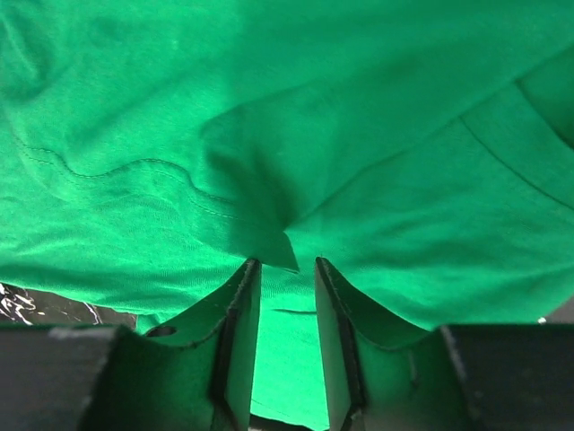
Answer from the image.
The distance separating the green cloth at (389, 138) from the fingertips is 7 cm.
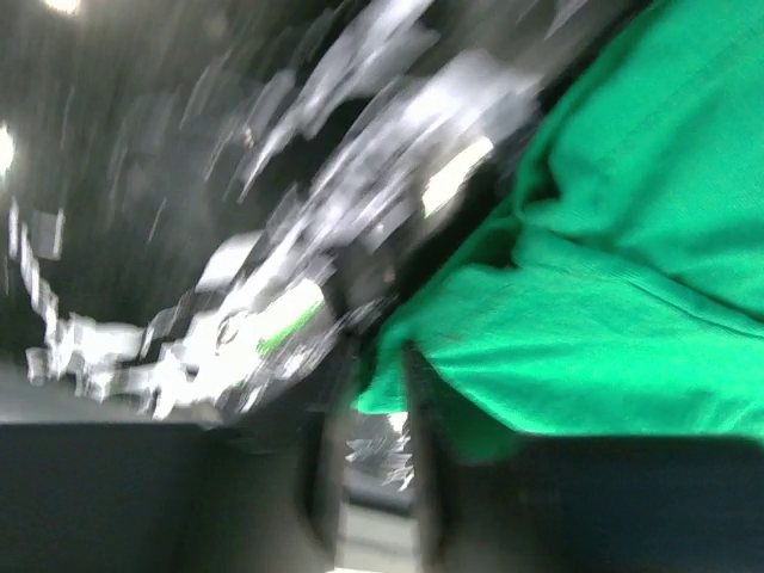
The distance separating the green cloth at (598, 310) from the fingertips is 7 cm.
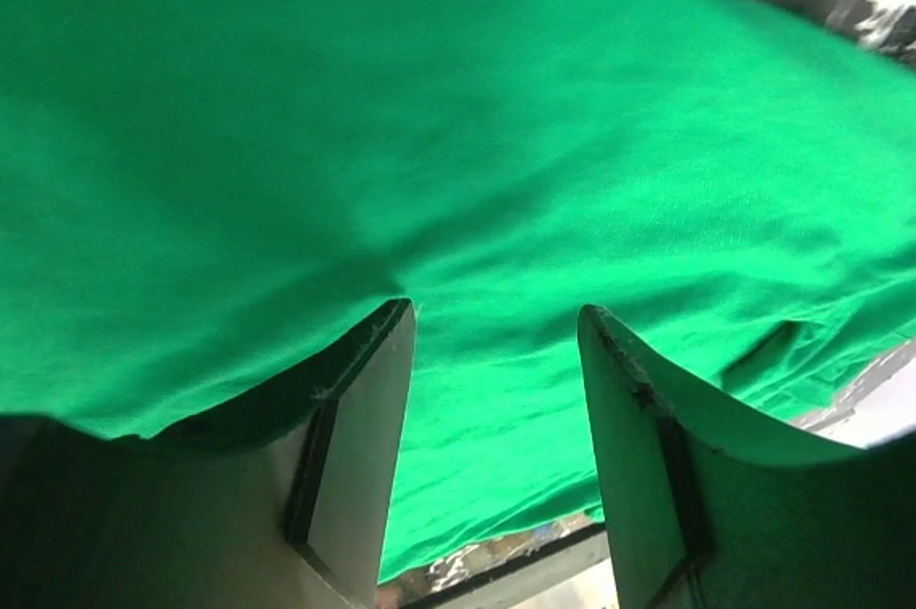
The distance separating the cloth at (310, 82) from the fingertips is 7 cm.
